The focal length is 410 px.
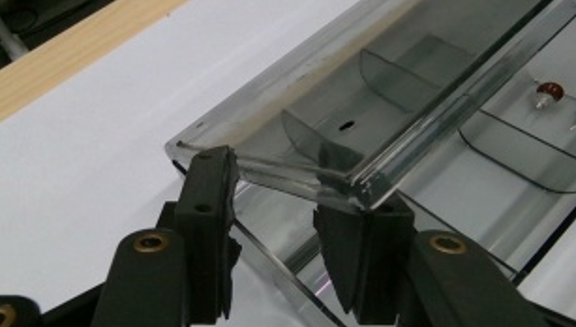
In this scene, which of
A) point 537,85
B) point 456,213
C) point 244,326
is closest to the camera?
point 244,326

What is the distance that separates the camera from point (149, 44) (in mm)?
294

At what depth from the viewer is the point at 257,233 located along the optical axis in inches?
7.62

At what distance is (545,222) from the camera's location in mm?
186

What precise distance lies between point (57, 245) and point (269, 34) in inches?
7.45

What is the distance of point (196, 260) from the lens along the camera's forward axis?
7.9 cm

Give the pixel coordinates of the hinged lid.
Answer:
(376, 74)

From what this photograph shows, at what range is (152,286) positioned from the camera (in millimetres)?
62

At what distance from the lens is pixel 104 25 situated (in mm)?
353

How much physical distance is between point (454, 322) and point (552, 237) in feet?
0.328

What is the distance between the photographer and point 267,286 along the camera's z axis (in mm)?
179

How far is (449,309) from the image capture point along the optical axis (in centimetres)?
6.2

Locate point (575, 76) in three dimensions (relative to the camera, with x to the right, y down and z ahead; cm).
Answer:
(15.3, -4.7, 23.6)

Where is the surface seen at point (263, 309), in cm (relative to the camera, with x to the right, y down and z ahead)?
(-1.1, 6.3, 17.3)

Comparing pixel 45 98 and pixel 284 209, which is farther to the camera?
pixel 45 98

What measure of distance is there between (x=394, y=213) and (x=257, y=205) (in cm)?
12.7

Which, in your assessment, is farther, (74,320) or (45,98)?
(45,98)

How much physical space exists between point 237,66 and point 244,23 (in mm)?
46
